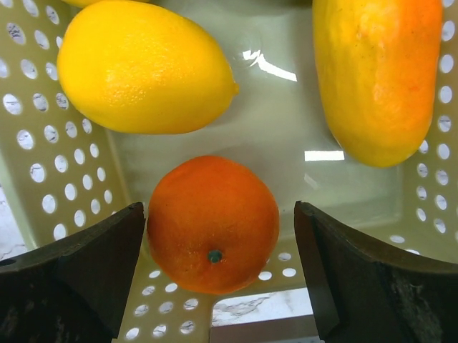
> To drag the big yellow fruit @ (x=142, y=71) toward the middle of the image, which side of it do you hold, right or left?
right
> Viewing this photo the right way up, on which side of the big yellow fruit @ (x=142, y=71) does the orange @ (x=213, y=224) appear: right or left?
right
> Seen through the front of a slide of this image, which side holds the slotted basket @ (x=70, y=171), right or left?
left
